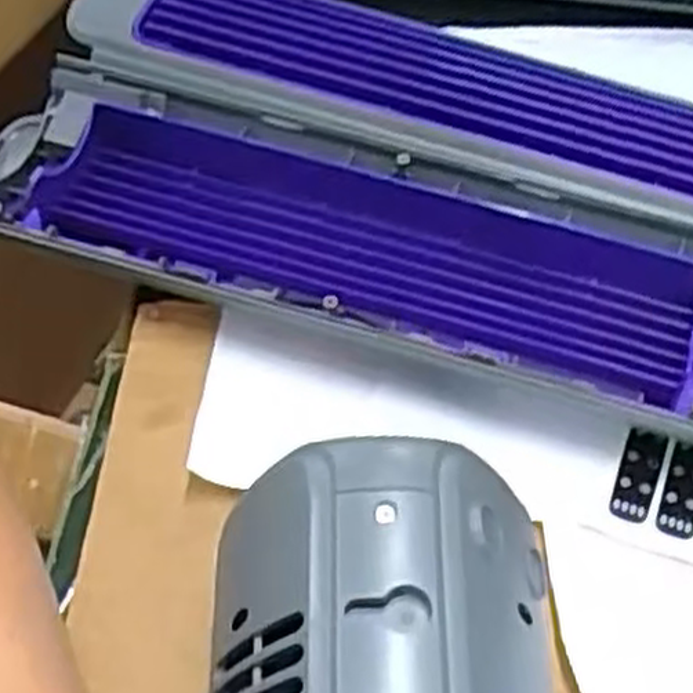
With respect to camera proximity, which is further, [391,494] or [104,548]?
[104,548]

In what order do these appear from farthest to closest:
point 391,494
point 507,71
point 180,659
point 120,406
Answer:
1. point 507,71
2. point 120,406
3. point 180,659
4. point 391,494

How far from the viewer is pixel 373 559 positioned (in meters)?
0.227

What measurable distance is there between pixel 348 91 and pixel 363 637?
224 millimetres

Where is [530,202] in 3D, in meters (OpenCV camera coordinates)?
(0.062, -0.048, 0.359)

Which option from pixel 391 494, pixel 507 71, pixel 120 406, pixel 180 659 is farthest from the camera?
pixel 507 71

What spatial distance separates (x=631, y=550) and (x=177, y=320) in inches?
6.48

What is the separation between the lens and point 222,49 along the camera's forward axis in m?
0.395

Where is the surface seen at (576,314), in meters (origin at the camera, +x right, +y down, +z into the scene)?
(0.075, -0.011, 0.344)

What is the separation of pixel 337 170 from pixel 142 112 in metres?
0.072

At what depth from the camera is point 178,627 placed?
0.972 feet

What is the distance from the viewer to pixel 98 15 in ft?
1.322

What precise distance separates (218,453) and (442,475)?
0.335 ft

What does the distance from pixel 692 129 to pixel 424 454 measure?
186 mm

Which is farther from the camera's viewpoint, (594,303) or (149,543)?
(594,303)

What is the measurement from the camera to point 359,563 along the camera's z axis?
22.8cm

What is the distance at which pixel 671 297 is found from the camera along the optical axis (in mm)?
343

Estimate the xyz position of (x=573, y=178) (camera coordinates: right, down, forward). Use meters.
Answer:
(0.077, -0.056, 0.359)

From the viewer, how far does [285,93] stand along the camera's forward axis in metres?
0.385

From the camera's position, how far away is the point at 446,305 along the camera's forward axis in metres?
0.353

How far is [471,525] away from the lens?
0.785 feet

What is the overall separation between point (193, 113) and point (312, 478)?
18.5cm

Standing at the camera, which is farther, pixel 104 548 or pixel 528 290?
pixel 528 290
